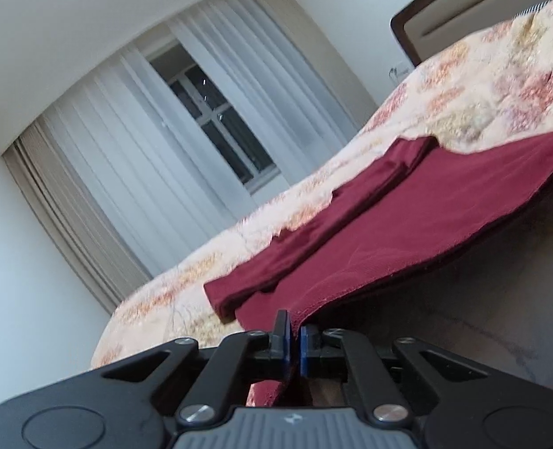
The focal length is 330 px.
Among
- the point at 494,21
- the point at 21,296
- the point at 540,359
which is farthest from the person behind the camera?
the point at 21,296

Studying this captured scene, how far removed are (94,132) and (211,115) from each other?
1401mm

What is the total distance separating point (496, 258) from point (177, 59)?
11.399 feet

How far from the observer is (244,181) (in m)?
3.487

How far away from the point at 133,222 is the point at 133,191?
270mm

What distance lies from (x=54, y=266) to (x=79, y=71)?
172.1cm

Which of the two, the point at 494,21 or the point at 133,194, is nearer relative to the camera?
the point at 494,21

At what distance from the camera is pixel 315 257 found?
44.0 cm

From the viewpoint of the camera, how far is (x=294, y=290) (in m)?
0.392

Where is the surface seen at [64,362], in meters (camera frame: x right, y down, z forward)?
(-1.297, 0.809, 1.553)

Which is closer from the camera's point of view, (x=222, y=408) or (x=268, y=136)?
(x=222, y=408)

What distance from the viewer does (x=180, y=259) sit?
280.9 centimetres

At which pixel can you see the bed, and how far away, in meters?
[508,78], 0.536 meters

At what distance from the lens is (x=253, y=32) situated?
282.0 cm

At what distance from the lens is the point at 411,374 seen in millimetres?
75

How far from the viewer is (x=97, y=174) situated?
260.0 centimetres

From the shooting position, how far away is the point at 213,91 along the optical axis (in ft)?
11.446

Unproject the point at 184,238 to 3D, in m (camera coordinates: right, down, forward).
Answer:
(-0.807, 0.114, 2.812)

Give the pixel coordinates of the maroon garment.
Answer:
(415, 215)
